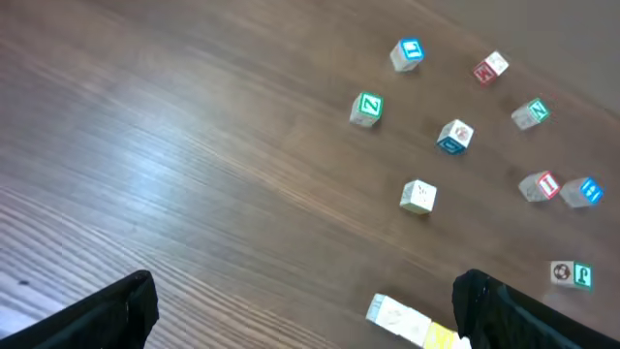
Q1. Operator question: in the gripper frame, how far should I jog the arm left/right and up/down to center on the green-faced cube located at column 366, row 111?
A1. right: 6.8 centimeters; down: 2.7 centimeters

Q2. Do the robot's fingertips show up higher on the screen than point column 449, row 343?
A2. yes

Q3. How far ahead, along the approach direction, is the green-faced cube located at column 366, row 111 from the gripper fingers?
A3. 31.3 centimeters

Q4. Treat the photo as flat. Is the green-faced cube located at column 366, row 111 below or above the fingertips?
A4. above

